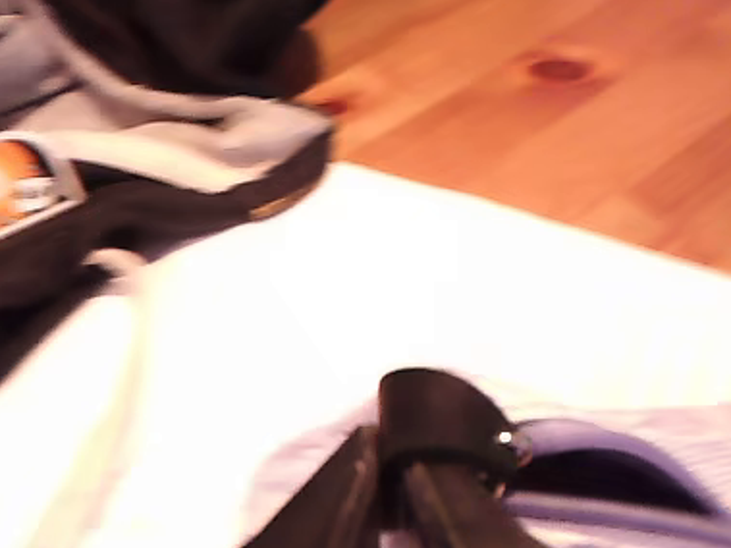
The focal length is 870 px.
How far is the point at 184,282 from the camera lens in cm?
31.9

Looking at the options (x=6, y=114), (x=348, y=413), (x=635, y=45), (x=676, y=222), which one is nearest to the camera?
(x=348, y=413)

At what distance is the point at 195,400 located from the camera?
0.284 m

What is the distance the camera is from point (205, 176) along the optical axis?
34.2cm

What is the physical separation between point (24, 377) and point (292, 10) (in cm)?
17.6

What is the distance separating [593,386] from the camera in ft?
0.932

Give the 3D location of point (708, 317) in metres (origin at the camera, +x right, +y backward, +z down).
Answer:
(0.118, -0.302, 0.015)

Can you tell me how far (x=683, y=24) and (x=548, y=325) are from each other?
20.6 centimetres

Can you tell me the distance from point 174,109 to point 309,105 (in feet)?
0.181

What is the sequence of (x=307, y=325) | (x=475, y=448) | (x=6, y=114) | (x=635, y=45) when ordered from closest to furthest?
(x=475, y=448) < (x=307, y=325) < (x=6, y=114) < (x=635, y=45)

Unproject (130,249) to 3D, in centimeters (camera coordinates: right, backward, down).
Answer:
(-8.6, -31.8, -0.9)

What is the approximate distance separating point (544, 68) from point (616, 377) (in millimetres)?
174

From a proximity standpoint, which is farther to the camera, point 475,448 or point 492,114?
point 492,114

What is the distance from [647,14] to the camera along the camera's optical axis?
0.430 m

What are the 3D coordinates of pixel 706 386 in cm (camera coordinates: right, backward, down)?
(11.0, -28.3, 3.6)

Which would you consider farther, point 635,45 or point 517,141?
point 635,45

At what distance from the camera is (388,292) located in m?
0.314

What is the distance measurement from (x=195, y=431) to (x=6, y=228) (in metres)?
0.121

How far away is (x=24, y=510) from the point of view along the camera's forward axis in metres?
0.259

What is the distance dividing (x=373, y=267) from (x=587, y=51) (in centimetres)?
17.0

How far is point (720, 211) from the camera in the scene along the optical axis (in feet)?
1.107

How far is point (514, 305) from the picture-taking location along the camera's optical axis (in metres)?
0.308

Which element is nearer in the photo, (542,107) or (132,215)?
(132,215)
